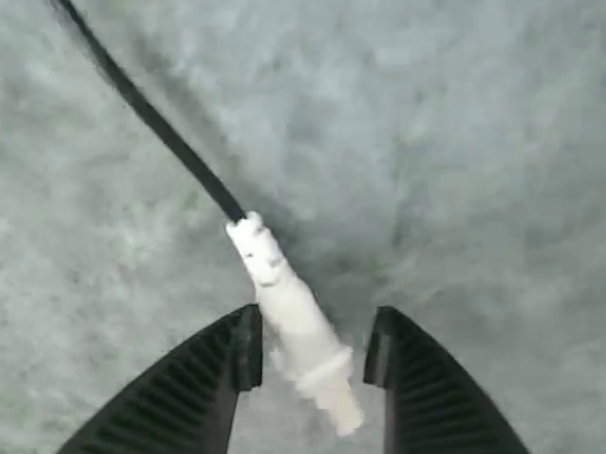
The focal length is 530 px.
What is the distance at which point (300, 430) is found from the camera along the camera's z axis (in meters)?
0.15

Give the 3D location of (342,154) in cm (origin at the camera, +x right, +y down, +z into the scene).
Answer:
(0.8, -1.5, 11.3)

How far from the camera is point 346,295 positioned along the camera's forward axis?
0.13 metres

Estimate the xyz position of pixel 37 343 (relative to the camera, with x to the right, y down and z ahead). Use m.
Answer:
(-0.067, 0.029, 0.136)

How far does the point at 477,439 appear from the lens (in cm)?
8.7

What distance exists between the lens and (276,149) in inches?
4.45

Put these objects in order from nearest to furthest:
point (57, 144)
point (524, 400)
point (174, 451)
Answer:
point (174, 451)
point (57, 144)
point (524, 400)

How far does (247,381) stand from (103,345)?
0.04 meters

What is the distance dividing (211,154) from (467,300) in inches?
2.71

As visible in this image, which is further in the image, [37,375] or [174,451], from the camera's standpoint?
[37,375]

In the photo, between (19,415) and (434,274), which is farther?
(19,415)

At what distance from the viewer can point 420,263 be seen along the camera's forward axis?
0.405 feet

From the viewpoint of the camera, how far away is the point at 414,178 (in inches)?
4.53

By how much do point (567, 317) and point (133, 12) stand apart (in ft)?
0.39

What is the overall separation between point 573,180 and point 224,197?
2.94 inches

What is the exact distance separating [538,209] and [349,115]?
1.85 inches

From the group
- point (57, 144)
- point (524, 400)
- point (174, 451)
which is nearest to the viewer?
point (174, 451)

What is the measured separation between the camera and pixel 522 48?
10.4cm

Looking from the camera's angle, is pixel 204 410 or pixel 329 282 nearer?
pixel 204 410

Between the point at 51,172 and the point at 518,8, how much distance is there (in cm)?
10.0

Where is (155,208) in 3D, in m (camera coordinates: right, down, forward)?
(-0.033, -0.004, 0.119)

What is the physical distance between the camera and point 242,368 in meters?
0.11

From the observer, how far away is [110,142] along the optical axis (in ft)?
0.37
